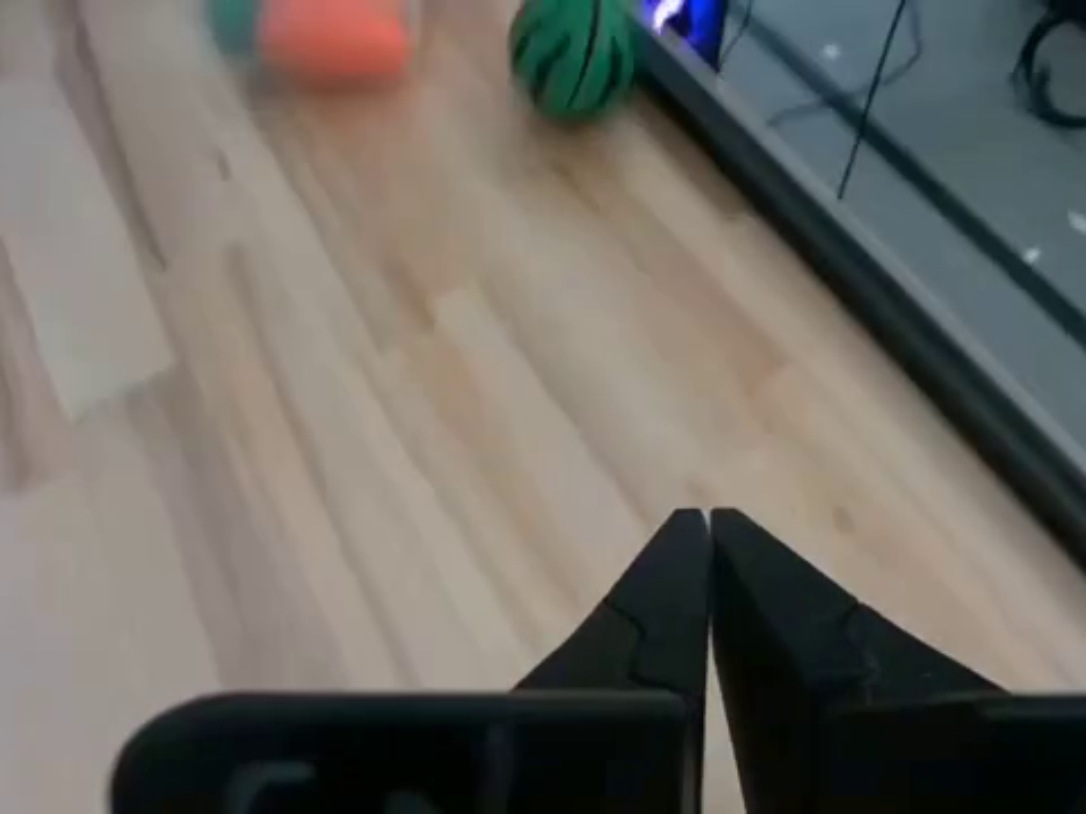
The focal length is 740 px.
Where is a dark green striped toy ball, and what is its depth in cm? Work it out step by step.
Pixel: (573, 64)
Edge pixels: (512, 59), (632, 59)
Size in the image = 632 − 512 = 120 px
True size ≈ 5.6 cm
Depth = focal length × true size / size in the image = 740 × 5.6 / 120 = 34.5 cm
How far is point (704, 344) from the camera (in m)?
0.313
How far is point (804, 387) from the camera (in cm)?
30.7
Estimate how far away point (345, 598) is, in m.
0.249
